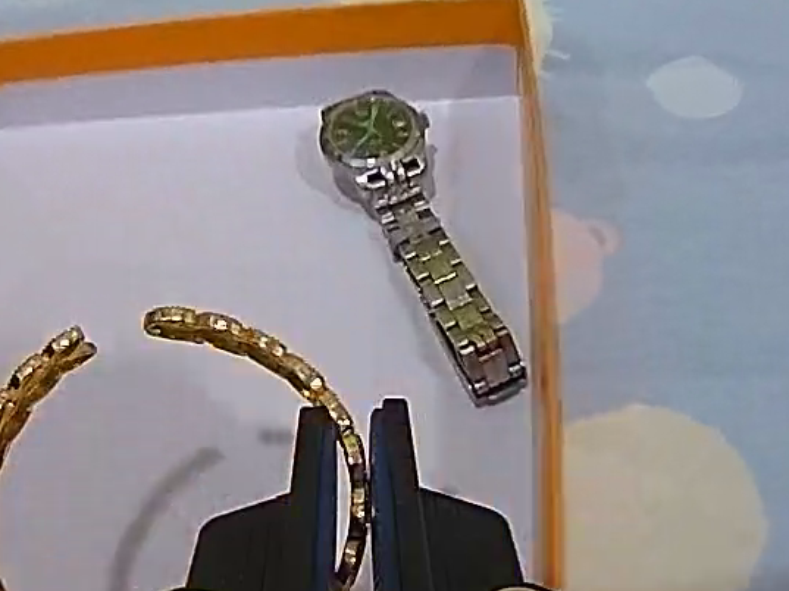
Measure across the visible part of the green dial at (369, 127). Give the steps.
Physical size ≈ 2.2 cm
Opposite edges: (322, 134), (418, 120)
Size in pixels = √((418 - 322)² + (134 - 120)²) = 97 px
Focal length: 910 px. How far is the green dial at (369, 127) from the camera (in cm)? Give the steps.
Depth = focal length × physical size / size in pixels = 910 × 2.2 / 97 = 20.6 cm
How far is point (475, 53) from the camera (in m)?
0.216
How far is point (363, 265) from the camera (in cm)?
19.8
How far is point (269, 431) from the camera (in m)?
0.174
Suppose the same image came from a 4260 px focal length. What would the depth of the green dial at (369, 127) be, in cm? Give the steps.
Depth = focal length × physical size / size in pixels = 4260 × 2.2 / 97 = 96.6 cm
